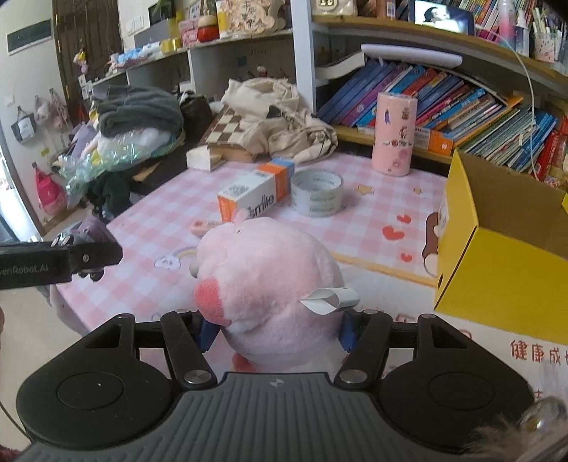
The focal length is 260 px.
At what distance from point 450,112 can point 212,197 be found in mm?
571

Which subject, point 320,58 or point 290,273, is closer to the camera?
point 290,273

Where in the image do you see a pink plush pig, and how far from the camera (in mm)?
[266,288], 100 mm

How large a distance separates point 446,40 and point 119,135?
2.573 feet

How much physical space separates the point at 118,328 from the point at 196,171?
54.2 cm

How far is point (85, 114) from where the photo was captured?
5.268 feet

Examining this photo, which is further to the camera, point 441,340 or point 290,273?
point 290,273

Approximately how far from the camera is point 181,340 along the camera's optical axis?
0.073 metres

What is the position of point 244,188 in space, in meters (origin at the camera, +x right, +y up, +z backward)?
(-0.043, 0.069, -0.376)

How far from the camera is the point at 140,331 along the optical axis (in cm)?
8.0

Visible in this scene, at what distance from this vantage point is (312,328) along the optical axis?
10.2cm

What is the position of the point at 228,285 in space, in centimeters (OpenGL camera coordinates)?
(-1.7, -1.8, -9.7)

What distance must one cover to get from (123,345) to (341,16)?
641mm

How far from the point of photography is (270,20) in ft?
1.549

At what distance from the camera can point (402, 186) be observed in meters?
0.463

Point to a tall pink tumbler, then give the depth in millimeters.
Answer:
(394, 133), 442 millimeters

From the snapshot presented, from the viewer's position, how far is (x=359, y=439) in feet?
0.119

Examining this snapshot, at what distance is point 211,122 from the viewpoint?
2.074 ft

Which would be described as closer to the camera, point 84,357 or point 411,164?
point 84,357
